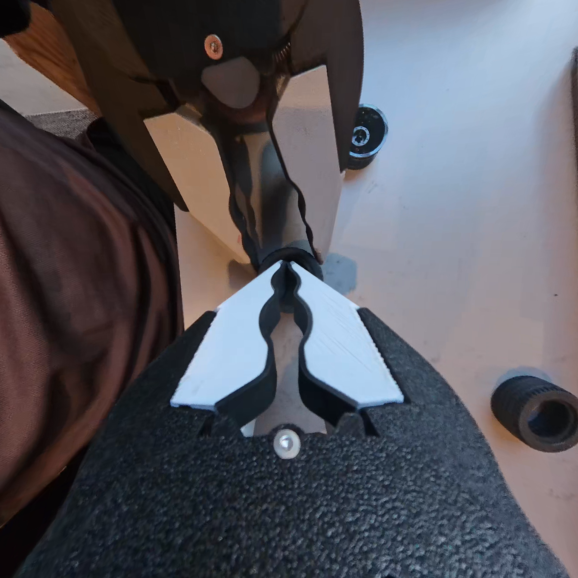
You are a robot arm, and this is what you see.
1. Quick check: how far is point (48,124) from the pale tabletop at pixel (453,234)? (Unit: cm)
135.3 cm.
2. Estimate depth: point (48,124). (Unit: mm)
888 mm.
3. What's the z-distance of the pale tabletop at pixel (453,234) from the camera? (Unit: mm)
168 mm.
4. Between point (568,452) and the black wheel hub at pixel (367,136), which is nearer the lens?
The black wheel hub at pixel (367,136).
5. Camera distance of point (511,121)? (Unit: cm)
15.9 cm.
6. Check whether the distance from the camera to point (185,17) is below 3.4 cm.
No.
